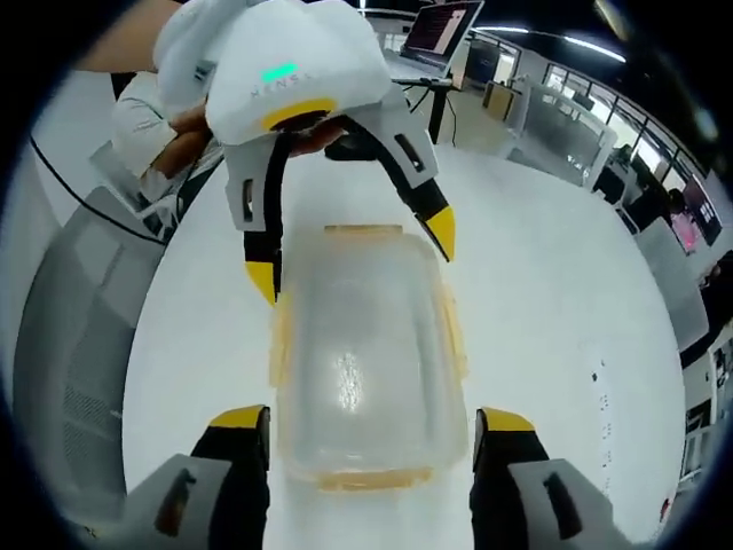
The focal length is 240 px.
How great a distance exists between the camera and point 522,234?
0.985 ft

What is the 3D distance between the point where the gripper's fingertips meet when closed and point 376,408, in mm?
55

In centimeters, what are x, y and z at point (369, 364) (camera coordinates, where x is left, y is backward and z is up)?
(-0.2, -19.0, -5.9)

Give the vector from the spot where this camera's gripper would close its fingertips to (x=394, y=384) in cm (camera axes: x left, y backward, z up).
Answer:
(-1.0, -5.4, -1.7)

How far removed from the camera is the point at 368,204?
0.310 metres

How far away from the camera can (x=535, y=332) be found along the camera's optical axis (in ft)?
0.722

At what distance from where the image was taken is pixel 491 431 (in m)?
0.077

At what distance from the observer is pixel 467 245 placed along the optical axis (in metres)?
0.279

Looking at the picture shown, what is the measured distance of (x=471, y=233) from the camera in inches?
11.48

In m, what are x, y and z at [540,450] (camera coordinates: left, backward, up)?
(-0.062, -0.056, -0.057)

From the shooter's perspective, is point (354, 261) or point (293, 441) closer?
point (293, 441)

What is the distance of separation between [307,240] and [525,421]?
266mm

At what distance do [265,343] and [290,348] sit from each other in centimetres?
2.8

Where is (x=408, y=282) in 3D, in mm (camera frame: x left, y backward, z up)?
(-41, -241, 10)

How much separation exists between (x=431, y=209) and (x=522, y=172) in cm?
47.2

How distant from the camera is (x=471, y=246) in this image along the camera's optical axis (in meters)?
0.279

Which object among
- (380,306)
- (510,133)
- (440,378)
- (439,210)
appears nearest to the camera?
(439,210)

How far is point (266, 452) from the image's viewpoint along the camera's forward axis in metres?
0.075

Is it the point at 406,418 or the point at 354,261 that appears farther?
the point at 354,261

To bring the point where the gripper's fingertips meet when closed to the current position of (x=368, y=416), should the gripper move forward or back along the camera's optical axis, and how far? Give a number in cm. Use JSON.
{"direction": "forward", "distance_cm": 4.0}

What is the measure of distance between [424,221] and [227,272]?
226 mm

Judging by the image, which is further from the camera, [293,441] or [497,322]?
[497,322]

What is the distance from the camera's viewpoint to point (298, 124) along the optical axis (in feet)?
0.230

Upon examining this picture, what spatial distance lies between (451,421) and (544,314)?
0.173 metres

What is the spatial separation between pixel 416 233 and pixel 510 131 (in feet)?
3.404

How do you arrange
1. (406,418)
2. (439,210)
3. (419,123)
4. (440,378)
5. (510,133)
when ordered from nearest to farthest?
1. (419,123)
2. (439,210)
3. (406,418)
4. (440,378)
5. (510,133)

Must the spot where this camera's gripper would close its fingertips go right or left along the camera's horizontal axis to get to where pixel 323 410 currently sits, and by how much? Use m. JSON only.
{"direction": "left", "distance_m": 0.045}
